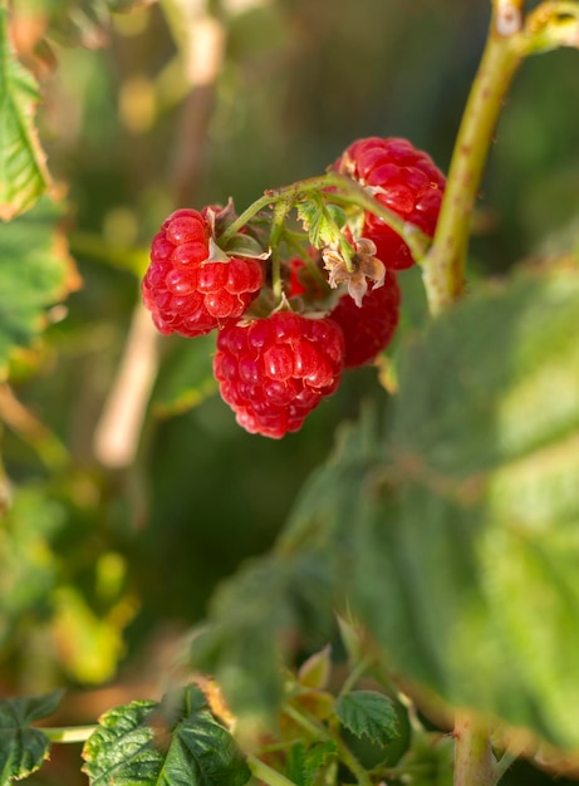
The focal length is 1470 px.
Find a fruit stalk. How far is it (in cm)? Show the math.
Pixel: (470, 163)
Endpoints: (432, 314), (503, 8)
Size in the image = √((503 − 432)² + (314 − 8)²) = 314 px
Real size ≈ 4.3 cm
Depth = focal length × real size / size in the image = 1470 × 4.3 / 314 = 20.1 cm
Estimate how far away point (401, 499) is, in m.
0.18
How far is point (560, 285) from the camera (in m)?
0.17
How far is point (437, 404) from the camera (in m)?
0.18
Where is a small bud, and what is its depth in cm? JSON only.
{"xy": [358, 270], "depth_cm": 20.9}
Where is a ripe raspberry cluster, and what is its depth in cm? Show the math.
Pixel: (310, 313)
Endpoints: (215, 355), (443, 182)
Size in the image = √((443 − 215)² + (355 − 182)²) = 286 px
Real size ≈ 4.3 cm
Depth = focal length × real size / size in the image = 1470 × 4.3 / 286 = 22.1 cm
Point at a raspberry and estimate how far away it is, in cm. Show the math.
Pixel: (395, 191)
Endpoints: (381, 138), (412, 264)
Size in the image = √((412 − 381)² + (264 − 138)²) = 130 px
Real size ≈ 2.0 cm
Depth = focal length × real size / size in the image = 1470 × 2.0 / 130 = 22.6 cm
